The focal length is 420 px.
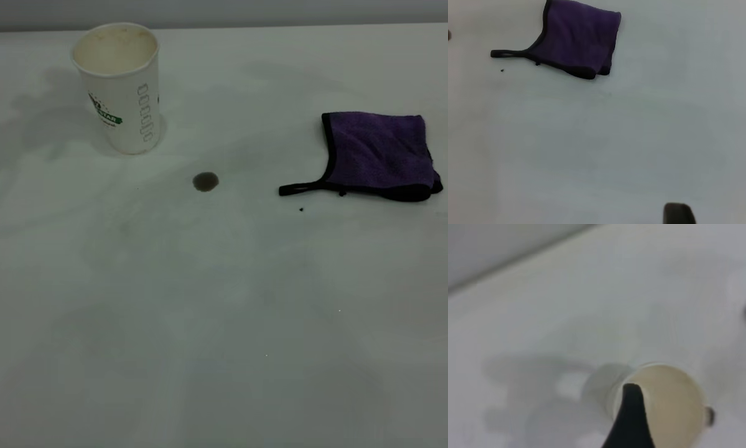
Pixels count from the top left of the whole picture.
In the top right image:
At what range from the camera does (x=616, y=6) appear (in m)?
0.639

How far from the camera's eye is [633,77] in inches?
22.43

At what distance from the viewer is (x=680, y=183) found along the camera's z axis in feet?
1.607

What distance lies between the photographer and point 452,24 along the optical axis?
2.026ft

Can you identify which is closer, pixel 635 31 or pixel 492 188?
pixel 492 188

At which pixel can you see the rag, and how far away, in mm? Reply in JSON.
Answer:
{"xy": [579, 35], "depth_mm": 599}

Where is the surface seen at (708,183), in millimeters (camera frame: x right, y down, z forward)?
(132, 85, 490)

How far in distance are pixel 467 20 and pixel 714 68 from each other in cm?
36.2

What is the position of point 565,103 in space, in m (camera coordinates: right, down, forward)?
(-0.041, -0.012, 0.547)

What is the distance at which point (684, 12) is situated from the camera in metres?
0.633

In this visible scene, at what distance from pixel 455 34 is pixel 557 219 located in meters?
0.313

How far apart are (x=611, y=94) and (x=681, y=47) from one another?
0.432 ft

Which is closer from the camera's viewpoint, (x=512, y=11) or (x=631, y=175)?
(x=631, y=175)

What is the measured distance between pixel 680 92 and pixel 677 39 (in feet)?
0.303

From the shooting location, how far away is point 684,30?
0.614 meters

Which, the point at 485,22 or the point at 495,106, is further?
the point at 485,22

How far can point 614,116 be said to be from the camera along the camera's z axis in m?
0.537

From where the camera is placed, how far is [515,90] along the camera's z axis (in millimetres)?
558
